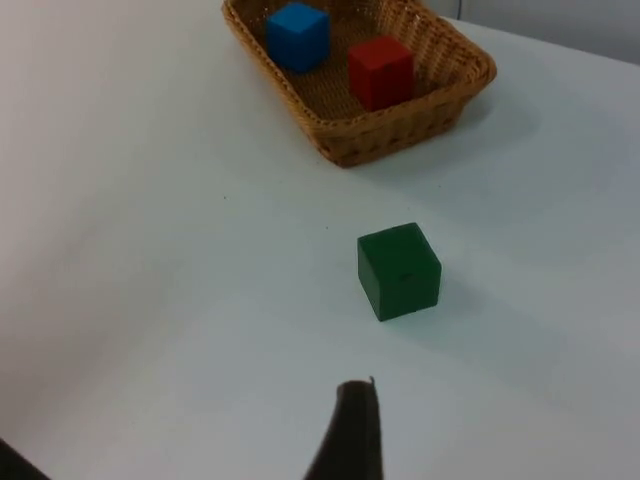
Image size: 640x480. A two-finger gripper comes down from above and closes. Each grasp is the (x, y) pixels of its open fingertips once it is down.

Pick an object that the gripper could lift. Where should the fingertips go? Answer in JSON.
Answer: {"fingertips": [[346, 289], [447, 266]]}

